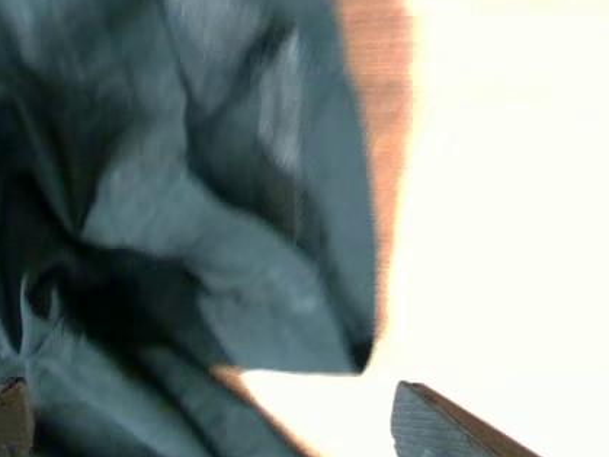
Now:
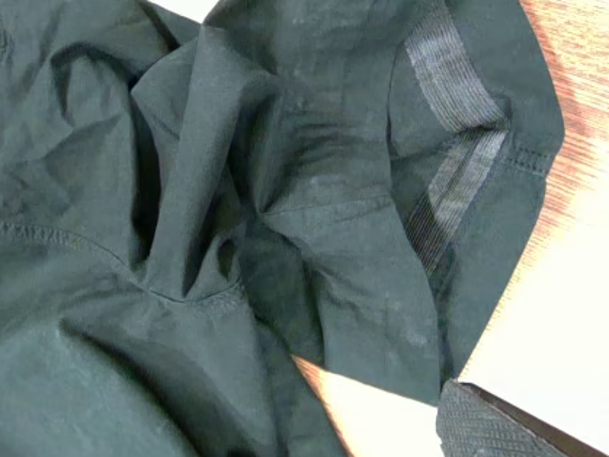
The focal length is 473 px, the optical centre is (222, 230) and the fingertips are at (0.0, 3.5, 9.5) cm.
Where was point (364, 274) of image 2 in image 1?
[223, 252]
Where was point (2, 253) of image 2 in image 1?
out of view
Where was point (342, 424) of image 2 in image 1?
[286, 423]
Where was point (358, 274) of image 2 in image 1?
[219, 255]
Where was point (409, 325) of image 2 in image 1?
[292, 291]
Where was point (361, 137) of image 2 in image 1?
[159, 108]
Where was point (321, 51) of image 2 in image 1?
[75, 38]
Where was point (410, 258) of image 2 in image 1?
[235, 220]
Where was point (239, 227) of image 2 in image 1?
[59, 256]
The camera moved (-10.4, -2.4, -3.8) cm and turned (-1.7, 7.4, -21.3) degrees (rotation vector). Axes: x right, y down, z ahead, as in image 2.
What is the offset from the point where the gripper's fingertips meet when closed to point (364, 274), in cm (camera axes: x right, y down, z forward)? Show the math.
In image 1: (223, 252)
Lens distortion: small
With the camera's turn undone = (223, 252) rotated by (1.7, -7.4, 21.3) degrees = (157, 226)
Shift in x = 157 - 364 = -207 px
Pixels from centre = 157 - 222 = -65 px
Depth = (focal length × move right - pixels from centre × move ahead) / shift = (473 × (-10.4) - (-65) × (-3.8)) / (-207) = (-4919.2 - 247) / (-207) = -5166.2 / (-207) = 25.0 cm
Right of the camera = (x - centre x) × depth / focal length = (364 - 222) × 25.0 / 473 = 7.5 cm
Down from the camera = (y - centre y) × depth / focal length = (274 - 230) × 25.0 / 473 = 2.3 cm
Offset = (right, down, depth) - fingertips = (7.5, 2.3, 25.0) - (0.0, 3.5, 9.5) = (7.5, -1.2, 15.5) cm
Would closing now pinch that exact spot? no
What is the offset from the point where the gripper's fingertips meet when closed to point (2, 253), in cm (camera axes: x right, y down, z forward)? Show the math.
In image 1: out of view, so can't triangulate
Depth by eye ≈ 31.0 cm
Right of the camera = (x - centre x) × depth / focal length = (2 - 222) × 31.0 / 473 = -14.4 cm
Down from the camera = (y - centre y) × depth / focal length = (253 - 230) × 31.0 / 473 = 1.5 cm
Offset = (right, down, depth) - fingertips = (-14.4, 1.5, 31.0) - (0.0, 3.5, 9.5) = (-14.4, -2.0, 21.5) cm
Would closing now pinch that exact spot? no
